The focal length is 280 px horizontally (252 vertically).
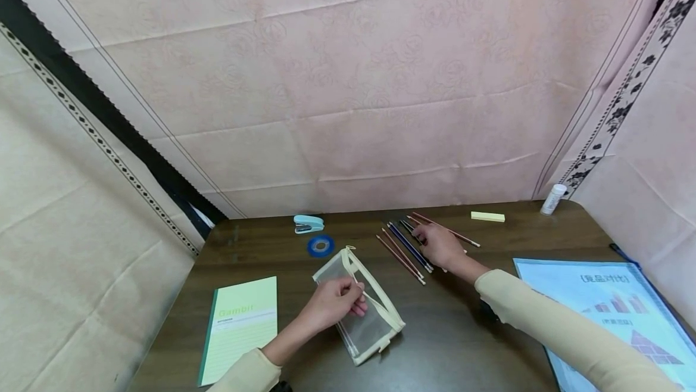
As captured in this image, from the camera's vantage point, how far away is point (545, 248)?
25.53 inches

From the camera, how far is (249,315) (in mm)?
598

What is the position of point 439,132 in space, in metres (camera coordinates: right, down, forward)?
(0.184, -0.142, 0.569)

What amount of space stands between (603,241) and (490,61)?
20.88 inches

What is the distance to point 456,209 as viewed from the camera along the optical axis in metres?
0.77

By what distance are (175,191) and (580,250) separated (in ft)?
3.15

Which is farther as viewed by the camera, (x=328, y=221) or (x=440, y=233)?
(x=328, y=221)

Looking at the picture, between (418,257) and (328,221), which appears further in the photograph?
(328,221)

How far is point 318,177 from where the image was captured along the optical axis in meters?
0.68

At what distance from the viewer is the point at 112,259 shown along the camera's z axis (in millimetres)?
549

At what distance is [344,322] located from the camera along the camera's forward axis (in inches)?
21.26

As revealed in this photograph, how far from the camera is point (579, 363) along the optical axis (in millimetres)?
369

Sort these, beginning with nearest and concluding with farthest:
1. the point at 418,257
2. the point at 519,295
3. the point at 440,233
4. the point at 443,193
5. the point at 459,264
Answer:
the point at 519,295
the point at 459,264
the point at 440,233
the point at 418,257
the point at 443,193

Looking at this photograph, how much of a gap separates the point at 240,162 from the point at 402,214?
17.35 inches

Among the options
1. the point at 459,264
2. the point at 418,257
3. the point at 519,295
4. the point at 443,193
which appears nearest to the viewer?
the point at 519,295

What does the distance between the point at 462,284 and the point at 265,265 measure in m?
0.45

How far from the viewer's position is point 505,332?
0.52 metres

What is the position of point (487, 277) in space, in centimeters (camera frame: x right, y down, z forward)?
(23.6, 15.3, 48.2)

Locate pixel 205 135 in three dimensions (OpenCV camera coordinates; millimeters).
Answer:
(-289, -136, 567)

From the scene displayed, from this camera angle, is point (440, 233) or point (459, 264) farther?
point (440, 233)

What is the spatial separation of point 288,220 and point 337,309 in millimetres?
413

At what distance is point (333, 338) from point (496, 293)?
1.016 feet

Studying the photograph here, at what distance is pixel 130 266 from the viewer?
0.58m
